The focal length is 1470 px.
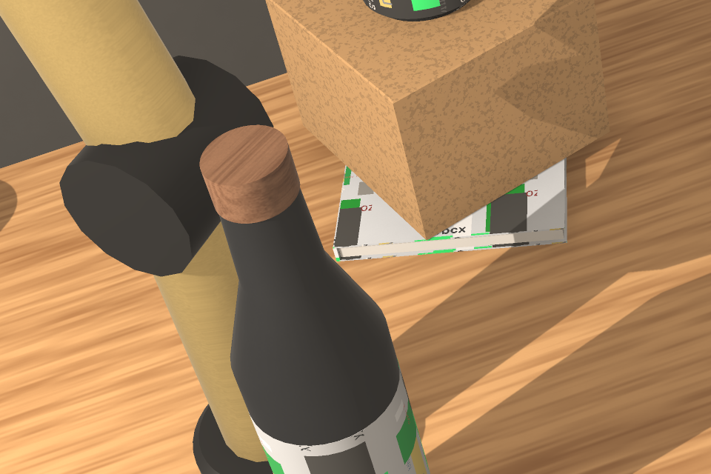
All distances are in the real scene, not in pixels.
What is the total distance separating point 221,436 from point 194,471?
0.143ft

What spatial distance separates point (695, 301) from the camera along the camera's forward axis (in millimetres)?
703

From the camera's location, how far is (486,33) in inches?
28.27

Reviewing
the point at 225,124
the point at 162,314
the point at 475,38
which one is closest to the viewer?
the point at 225,124

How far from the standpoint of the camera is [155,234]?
1.751ft

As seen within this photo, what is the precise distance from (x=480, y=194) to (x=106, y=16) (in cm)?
30.3

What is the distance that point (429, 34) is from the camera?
0.728 meters

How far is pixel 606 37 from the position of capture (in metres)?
0.866

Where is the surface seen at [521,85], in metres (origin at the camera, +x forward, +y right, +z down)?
(0.734, 0.083, -0.076)

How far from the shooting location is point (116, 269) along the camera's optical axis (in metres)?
0.808

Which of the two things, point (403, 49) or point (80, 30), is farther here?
point (403, 49)

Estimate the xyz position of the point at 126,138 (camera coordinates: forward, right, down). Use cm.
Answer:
(52.2, -8.1, -3.5)

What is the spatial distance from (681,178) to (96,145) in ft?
1.165

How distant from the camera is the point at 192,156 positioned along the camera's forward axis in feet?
1.730

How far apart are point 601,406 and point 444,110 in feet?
0.530

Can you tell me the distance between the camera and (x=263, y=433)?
21.64 inches

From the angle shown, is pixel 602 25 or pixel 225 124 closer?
pixel 225 124
